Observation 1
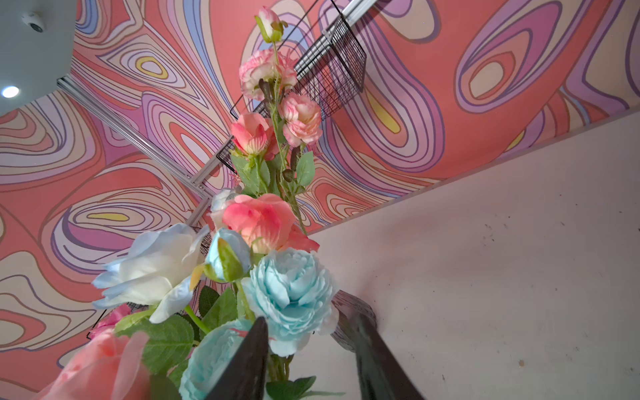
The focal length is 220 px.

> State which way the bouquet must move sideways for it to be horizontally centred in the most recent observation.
right
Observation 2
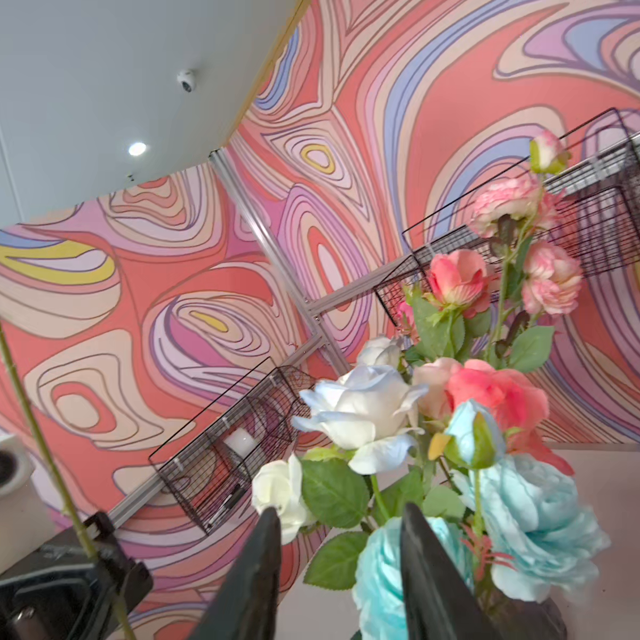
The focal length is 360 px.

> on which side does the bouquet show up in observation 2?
right
